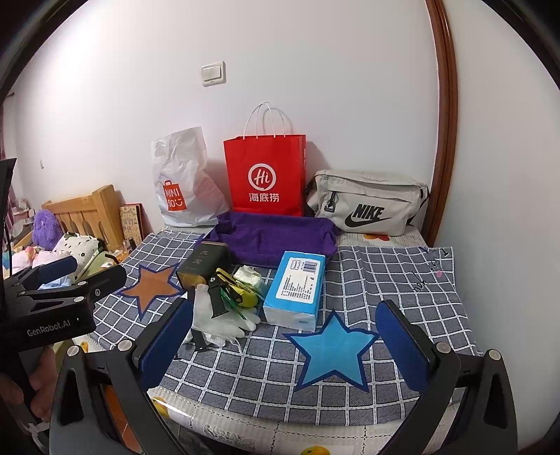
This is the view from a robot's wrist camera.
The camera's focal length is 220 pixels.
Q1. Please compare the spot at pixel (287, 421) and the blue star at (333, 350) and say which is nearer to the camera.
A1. the spot at pixel (287, 421)

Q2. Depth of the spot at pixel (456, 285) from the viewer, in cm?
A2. 51.3 centimetres

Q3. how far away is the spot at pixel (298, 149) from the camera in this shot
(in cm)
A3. 56.8 centimetres

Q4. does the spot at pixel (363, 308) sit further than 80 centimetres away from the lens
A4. nope

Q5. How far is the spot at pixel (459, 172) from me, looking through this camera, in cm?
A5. 50.4 centimetres

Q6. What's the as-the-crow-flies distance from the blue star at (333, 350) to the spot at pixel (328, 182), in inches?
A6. 18.2 inches

